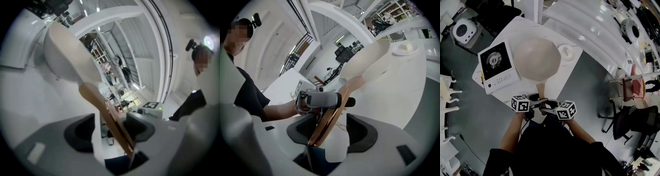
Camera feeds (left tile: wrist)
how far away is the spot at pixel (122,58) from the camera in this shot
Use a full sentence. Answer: Looking through the camera, the spot at pixel (122,58) is about 3.5ft away.
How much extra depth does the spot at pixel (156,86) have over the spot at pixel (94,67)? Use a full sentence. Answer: The difference in camera distance, the spot at pixel (156,86) minus the spot at pixel (94,67), is 4.9ft.
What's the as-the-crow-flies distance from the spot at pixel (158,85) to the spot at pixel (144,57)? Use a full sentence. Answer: The distance separating the spot at pixel (158,85) and the spot at pixel (144,57) is roughly 4.2ft.
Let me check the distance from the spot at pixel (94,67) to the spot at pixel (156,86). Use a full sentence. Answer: A straight line from the spot at pixel (94,67) to the spot at pixel (156,86) would be 8.4ft long.
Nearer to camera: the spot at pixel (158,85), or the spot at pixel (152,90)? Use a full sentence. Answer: In the comparison between the spot at pixel (158,85) and the spot at pixel (152,90), the closer to the camera is the spot at pixel (158,85).
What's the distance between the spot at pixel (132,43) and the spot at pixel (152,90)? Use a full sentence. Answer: The actual distance between the spot at pixel (132,43) and the spot at pixel (152,90) is close to 9.1ft.
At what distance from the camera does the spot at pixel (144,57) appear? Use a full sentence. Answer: The z-distance from the camera to the spot at pixel (144,57) is 5.8ft.
